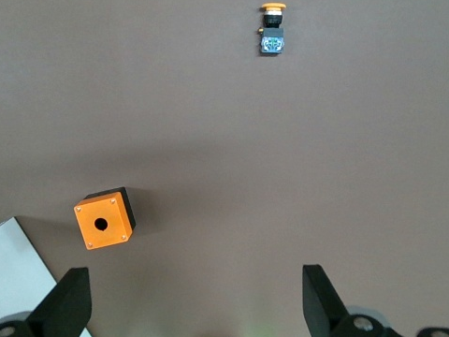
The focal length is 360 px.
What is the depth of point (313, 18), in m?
0.596
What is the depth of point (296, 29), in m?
0.599
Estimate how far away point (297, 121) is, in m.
0.626
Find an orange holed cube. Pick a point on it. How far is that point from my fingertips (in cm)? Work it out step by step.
Where the fingertips would meet: pixel (196, 272), depth ~ 16.4 cm
Orange holed cube: pixel (104, 213), depth ~ 58.8 cm
Ahead = object depth - fingertip depth = 58.8 - 16.4 = 42.4 cm
Right of the fingertips ~ -17.8 cm
Down from the fingertips ~ 5.9 cm
Total distance = sqrt(ahead**2 + right**2 + down**2) = sqrt(42.4**2 + (-17.8)**2 + 5.9**2) = 46.4 cm
